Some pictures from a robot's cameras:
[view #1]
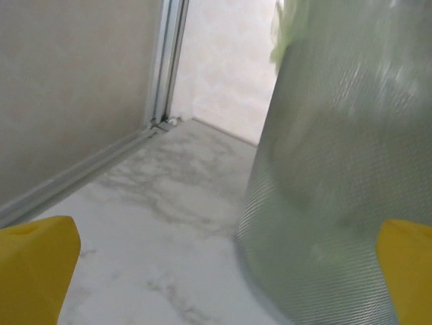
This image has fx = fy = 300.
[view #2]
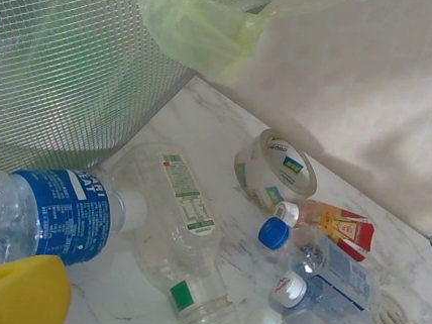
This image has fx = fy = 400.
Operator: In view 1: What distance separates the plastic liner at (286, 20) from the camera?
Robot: 23.4 cm
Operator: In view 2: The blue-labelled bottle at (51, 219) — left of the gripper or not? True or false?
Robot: True
